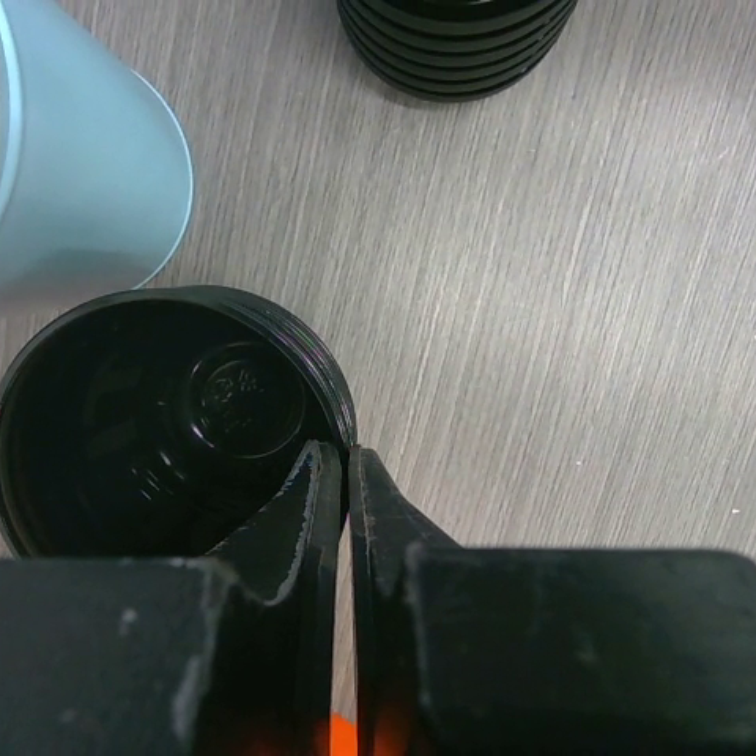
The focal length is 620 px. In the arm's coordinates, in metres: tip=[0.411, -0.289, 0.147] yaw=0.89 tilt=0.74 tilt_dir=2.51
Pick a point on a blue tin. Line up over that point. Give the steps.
Blue tin: pixel (22, 174)
Where the gripper would land: (357, 382)
Gap right in the image ≈ -0.070 m
Gap up in the image ≈ 0.066 m
Image right, in the arm's axes = (cos(yaw), sin(yaw)) = (cos(0.89), sin(0.89)) = (0.629, 0.777)
Image up, in the arm's axes = (-sin(yaw), cos(yaw)) = (-0.777, 0.629)
Move = gap right × image right + gap up × image up = -0.070 × (0.629, 0.777) + 0.066 × (-0.777, 0.629) = (-0.095, -0.013) m
Goal = tip + move = (0.411, -0.289) + (-0.095, -0.013) = (0.316, -0.302) m
Distance to move = √((-0.095)² + (-0.013)²) = 0.096 m
Lined up before the move (within 0.02 m)? 0.096 ≥ 0.02, so no
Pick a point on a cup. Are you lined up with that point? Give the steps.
Cup: pixel (166, 426)
Where the gripper would land: (357, 382)
Gap right in the image ≈ -0.065 m
Gap up in the image ≈ -0.006 m
Image right, in the arm's axes = (cos(yaw), sin(yaw)) = (cos(0.89), sin(0.89)) = (0.629, 0.777)
Image up, in the arm's axes = (-sin(yaw), cos(yaw)) = (-0.777, 0.629)
Move = gap right × image right + gap up × image up = -0.065 × (0.629, 0.777) + (-0.006) × (-0.777, 0.629) = (-0.036, -0.054) m
Goal = tip + move = (0.411, -0.289) + (-0.036, -0.054) = (0.375, -0.343) m
Distance to move = √((-0.036)² + (-0.054)²) = 0.065 m
Lined up (within 0.02 m)? 0.065 ≥ 0.02, so no
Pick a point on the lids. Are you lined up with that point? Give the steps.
Lids: pixel (457, 48)
Where the gripper would land: (357, 382)
Gap right in the image ≈ 0.034 m
Gap up in the image ≈ 0.116 m
Image right, in the arm's axes = (cos(yaw), sin(yaw)) = (cos(0.89), sin(0.89)) = (0.629, 0.777)
Image up, in the arm's axes = (-sin(yaw), cos(yaw)) = (-0.777, 0.629)
Move = gap right × image right + gap up × image up = 0.034 × (0.629, 0.777) + 0.116 × (-0.777, 0.629) = (-0.069, 0.099) m
Goal = tip + move = (0.411, -0.289) + (-0.069, 0.099) = (0.342, -0.190) m
Distance to move = √((-0.069)² + 0.099²) = 0.121 m
Lined up (within 0.02 m)? 0.121 ≥ 0.02, so no
